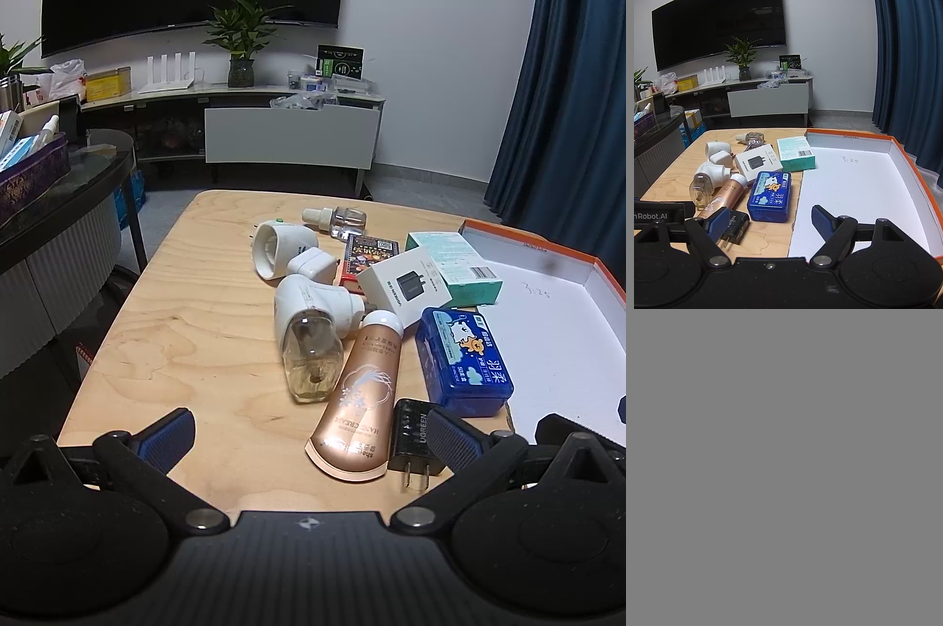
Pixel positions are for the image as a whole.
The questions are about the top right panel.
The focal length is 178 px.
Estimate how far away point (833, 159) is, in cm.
37.6
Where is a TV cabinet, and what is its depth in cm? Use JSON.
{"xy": [760, 95], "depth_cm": 122.4}
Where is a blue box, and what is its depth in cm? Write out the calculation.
Position in the image: (769, 197)
Endpoints: (750, 194), (789, 197)
Apparent size = sqrt((789 - 750)**2 + (197 - 194)**2) = 39 px
Actual size ~ 5.7 cm
Depth = focal length * actual size / apparent size = 178 * 5.7 / 39 = 26.0 cm
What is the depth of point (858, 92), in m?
1.512
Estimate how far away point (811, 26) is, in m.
1.204
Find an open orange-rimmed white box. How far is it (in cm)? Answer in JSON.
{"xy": [859, 190], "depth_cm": 29.1}
